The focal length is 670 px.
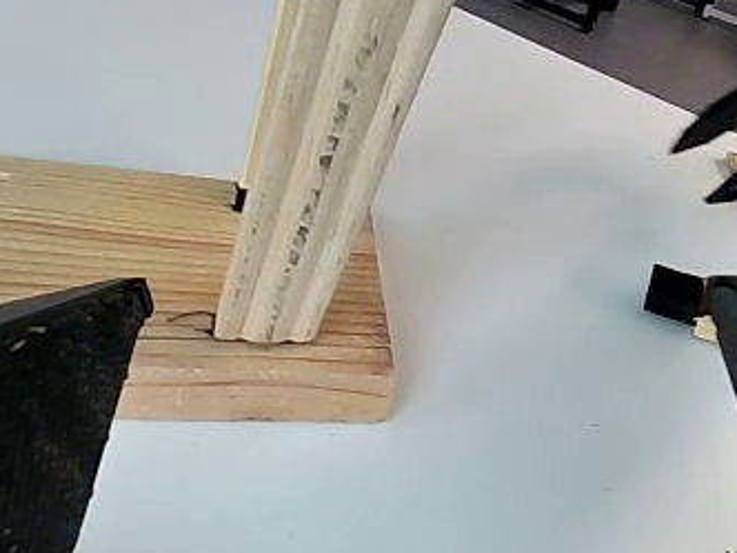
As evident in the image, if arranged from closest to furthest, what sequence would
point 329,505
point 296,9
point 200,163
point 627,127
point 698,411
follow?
point 296,9, point 329,505, point 698,411, point 200,163, point 627,127

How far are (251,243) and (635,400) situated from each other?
0.617ft

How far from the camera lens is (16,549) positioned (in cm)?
7.1

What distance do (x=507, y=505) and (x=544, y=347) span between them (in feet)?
0.303

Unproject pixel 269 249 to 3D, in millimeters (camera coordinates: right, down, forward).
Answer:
(-31, -9, 217)

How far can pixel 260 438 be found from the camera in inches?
9.74

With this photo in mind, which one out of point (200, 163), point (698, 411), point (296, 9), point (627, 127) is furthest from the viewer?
point (627, 127)

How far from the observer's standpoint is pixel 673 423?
0.289 meters

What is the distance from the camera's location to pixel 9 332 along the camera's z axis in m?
0.069

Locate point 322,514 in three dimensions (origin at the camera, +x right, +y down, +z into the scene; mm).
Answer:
(-15, 79, 228)

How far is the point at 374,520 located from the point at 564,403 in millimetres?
104

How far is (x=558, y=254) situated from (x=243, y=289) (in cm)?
21.5

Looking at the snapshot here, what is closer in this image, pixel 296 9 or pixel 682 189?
pixel 296 9

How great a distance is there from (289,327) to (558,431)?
0.391 ft

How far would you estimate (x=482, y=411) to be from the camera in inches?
10.82

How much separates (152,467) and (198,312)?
0.059 meters

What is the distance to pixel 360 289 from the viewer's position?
0.949 ft

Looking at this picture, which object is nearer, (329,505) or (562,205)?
(329,505)

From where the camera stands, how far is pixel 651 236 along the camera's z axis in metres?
0.419

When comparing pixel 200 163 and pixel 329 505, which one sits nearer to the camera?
pixel 329 505

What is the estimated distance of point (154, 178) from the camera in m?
0.327

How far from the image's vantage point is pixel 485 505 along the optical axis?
24.1cm

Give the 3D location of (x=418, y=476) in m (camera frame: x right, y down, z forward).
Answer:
(0.018, 0.072, 0.246)
